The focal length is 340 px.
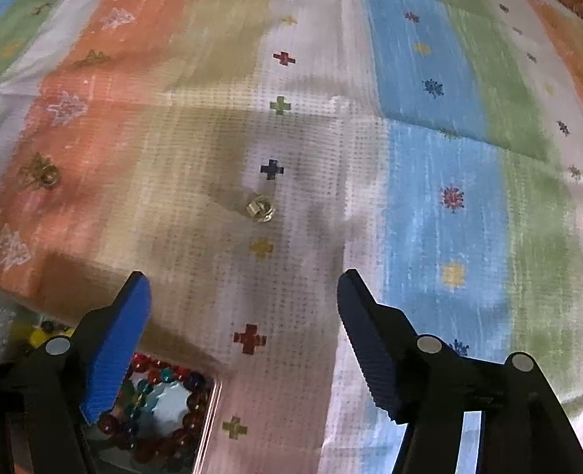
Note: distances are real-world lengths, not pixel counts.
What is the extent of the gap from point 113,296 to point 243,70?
207 mm

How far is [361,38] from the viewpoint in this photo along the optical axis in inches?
11.56

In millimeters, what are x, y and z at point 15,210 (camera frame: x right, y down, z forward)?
(-215, -14, 206)

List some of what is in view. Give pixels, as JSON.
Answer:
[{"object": "tin", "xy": [204, 438]}, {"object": "dark red bead bracelet", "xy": [162, 438]}]

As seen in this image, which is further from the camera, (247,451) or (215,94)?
(215,94)

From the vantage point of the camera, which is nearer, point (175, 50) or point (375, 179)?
point (375, 179)

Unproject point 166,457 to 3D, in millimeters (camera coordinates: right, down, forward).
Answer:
(-69, 137, 167)

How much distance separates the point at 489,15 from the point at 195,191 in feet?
1.514

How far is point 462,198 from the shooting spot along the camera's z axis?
0.248 m

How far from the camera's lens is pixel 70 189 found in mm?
221

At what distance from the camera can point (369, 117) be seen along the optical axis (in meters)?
0.253

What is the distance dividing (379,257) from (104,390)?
18.9 centimetres

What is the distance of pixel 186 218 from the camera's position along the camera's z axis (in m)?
0.225

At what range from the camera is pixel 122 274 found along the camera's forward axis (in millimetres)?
209

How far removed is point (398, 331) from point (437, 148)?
8.28 inches

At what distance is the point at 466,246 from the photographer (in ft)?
0.779

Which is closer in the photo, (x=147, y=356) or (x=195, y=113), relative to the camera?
(x=147, y=356)

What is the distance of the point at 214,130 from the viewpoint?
0.246 meters
